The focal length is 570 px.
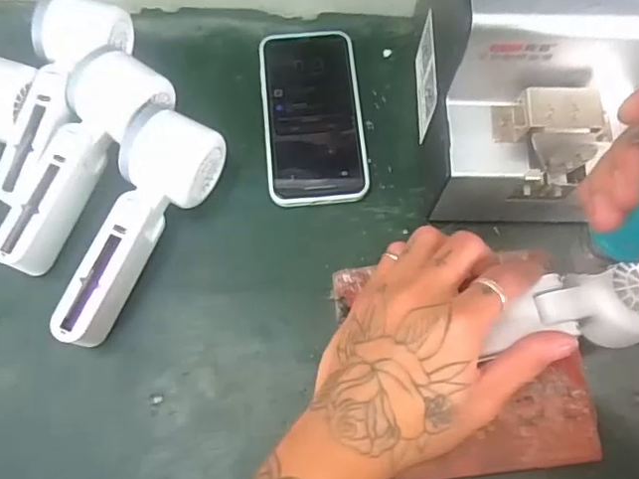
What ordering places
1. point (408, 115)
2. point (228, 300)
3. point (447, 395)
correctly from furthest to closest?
1. point (408, 115)
2. point (228, 300)
3. point (447, 395)

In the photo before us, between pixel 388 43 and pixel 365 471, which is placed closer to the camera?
pixel 365 471

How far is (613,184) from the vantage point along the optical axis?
23.8 centimetres

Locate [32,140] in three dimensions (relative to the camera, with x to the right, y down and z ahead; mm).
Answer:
(-197, -68, 391)

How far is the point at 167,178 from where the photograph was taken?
38.8cm

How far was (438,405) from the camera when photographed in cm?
27.9

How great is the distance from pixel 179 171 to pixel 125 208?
0.044m

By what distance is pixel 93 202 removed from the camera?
16.32 inches

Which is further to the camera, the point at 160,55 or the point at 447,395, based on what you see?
the point at 160,55

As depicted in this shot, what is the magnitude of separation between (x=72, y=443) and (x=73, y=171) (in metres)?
0.179

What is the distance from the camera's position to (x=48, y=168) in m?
0.384

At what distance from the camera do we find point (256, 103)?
43.8 cm

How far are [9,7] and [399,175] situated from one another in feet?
1.223

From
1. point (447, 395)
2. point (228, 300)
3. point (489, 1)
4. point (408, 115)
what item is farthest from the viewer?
point (408, 115)

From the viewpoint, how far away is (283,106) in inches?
17.23

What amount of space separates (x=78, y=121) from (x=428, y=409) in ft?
1.003

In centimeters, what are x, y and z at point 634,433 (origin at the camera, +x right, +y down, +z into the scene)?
(21.0, 12.9, 37.4)

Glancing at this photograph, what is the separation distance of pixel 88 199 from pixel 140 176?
0.054 meters

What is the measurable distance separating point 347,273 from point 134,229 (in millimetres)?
143

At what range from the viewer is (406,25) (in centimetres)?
46.5

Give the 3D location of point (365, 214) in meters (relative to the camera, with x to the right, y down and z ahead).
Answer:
(0.034, -0.019, 0.420)

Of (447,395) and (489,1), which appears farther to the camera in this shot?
(489,1)

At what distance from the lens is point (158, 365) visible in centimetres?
38.2
